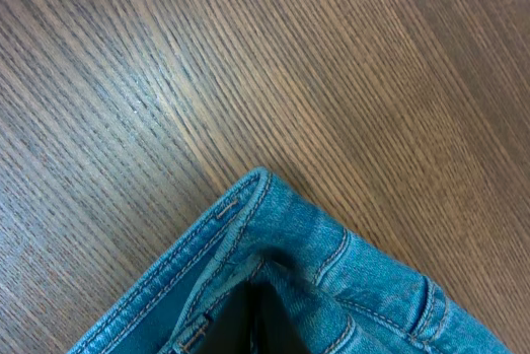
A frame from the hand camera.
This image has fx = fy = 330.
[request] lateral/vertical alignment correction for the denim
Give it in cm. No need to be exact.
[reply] Right by 4 cm, down by 2 cm
